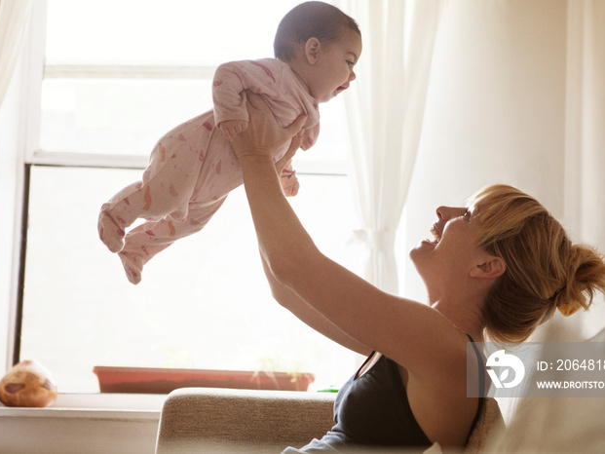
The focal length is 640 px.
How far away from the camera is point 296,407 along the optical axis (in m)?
1.92

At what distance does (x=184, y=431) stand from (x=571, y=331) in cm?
125

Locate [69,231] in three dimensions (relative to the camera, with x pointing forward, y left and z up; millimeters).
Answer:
(2931, 1059, -20)

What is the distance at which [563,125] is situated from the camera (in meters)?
2.46

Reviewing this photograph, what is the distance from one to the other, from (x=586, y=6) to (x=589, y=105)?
0.40m

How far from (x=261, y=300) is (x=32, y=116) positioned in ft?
4.43

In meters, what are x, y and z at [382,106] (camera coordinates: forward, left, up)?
(2.59, -0.32, 0.49)

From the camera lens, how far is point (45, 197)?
116 inches

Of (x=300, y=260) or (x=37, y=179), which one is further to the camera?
(x=37, y=179)

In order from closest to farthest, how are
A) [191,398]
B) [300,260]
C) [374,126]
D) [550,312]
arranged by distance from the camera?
[300,260], [550,312], [191,398], [374,126]

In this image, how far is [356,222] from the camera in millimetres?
2846

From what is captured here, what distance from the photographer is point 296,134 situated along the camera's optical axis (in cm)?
151

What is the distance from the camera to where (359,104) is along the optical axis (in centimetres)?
259

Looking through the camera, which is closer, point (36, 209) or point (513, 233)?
point (513, 233)

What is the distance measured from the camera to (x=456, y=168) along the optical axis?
104 inches

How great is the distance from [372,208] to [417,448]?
1367 millimetres

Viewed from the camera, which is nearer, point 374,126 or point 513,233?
point 513,233

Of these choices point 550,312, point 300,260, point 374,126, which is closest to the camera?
point 300,260

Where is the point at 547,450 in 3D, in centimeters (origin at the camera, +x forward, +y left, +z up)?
(116, -44, -41)

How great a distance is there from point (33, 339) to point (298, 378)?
1.21 metres

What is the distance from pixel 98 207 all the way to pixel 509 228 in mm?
2075

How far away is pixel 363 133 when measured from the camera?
8.50 ft

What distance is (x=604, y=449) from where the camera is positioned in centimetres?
107
